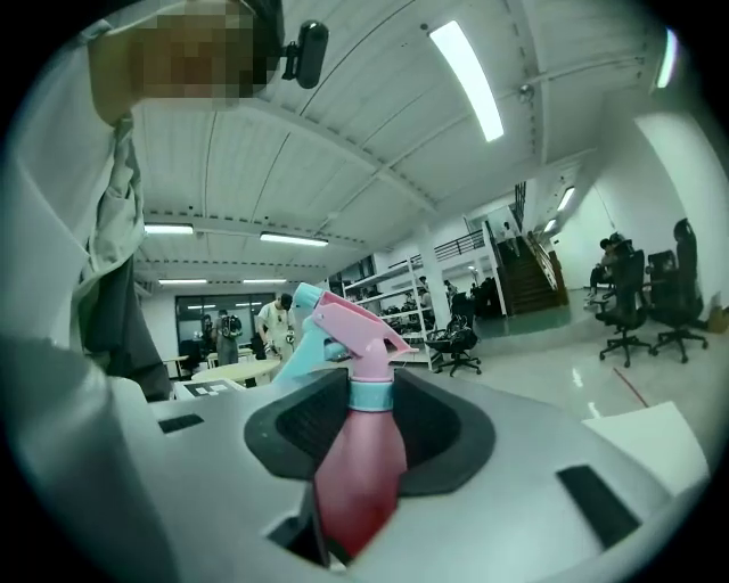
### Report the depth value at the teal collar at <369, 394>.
9.5 centimeters

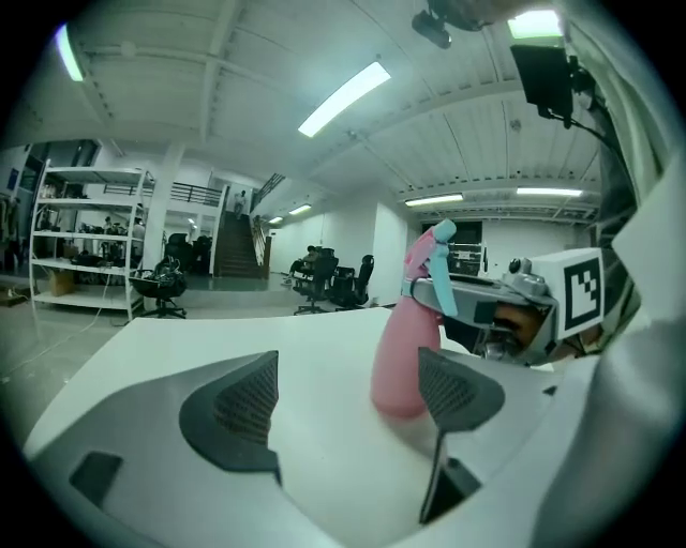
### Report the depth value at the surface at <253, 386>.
5.6 centimeters

